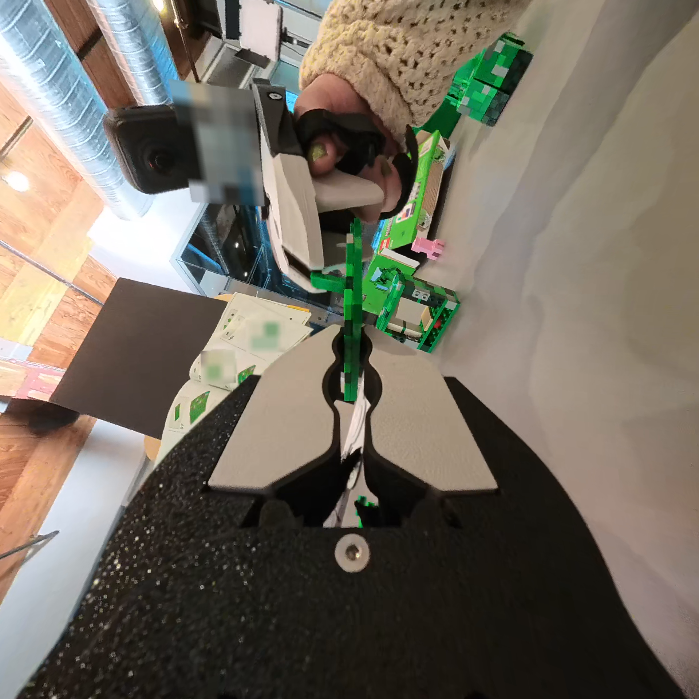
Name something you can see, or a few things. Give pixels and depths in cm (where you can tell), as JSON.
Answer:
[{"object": "instruction booklet", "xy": [257, 332]}, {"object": "partly built green model", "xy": [416, 314]}, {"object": "green mosaic plate", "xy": [351, 287], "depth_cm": 11.0}, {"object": "box", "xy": [419, 193]}]

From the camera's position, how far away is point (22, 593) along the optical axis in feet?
9.692

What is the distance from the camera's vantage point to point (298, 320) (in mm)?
547

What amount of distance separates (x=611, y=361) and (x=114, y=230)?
3.591 m

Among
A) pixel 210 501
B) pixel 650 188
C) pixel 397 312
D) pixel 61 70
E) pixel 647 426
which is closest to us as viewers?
pixel 210 501

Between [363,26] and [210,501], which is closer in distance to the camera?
[210,501]

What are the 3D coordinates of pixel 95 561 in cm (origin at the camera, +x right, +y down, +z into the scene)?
(-272.0, 227.1, 314.6)

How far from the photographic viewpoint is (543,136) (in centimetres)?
23.6

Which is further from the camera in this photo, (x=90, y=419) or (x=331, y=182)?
(x=90, y=419)

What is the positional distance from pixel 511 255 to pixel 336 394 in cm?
19.9

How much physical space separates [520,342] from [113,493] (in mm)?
4492

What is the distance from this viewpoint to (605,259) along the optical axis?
14.2 centimetres

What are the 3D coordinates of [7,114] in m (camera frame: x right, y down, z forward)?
(-2.411, -1.655, 2.065)

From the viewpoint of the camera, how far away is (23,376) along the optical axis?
86.10 inches

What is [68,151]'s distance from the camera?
6.663 ft

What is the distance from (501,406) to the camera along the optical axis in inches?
7.12

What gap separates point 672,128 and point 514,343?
0.383ft

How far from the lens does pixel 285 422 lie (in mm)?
79
